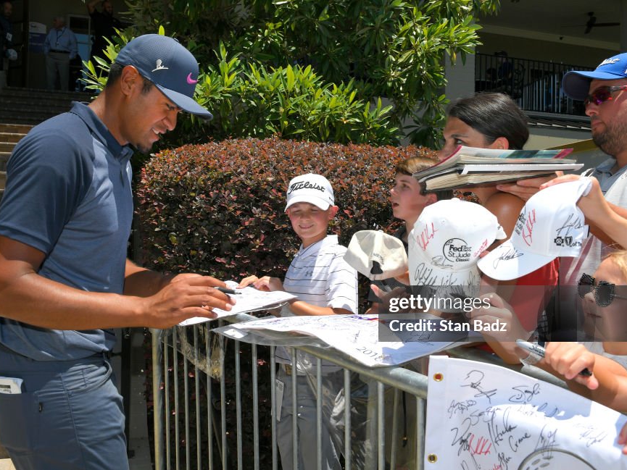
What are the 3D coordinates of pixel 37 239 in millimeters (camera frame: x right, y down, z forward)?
(-816, 13, 1960)

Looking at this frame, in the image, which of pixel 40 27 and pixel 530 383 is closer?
pixel 530 383

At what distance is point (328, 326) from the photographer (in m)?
2.17

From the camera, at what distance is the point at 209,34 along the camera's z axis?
734 cm

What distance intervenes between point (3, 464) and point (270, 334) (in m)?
3.73

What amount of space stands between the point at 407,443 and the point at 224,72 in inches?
179

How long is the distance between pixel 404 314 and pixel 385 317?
8 cm

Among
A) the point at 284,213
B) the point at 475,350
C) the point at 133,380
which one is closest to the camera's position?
the point at 475,350

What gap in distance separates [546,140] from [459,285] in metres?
12.5

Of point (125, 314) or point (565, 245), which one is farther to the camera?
point (125, 314)

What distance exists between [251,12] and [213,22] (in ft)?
1.42

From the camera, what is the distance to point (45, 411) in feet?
6.84

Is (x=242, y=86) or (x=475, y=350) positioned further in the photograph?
(x=242, y=86)

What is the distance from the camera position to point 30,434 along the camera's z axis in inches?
82.2

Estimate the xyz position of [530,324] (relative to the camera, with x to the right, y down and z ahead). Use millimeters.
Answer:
(559, 229, 1718)

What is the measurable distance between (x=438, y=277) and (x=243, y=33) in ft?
20.3

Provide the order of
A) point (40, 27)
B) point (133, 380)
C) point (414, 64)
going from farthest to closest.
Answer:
point (40, 27) > point (414, 64) > point (133, 380)

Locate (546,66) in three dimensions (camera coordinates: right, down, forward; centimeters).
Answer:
(623, -451, 1785)

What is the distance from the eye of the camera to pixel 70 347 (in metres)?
2.16

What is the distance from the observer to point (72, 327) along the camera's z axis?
1.97 meters

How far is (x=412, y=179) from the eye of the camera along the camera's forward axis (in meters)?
3.21

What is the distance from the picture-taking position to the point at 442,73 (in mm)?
7349

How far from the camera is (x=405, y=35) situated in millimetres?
7160
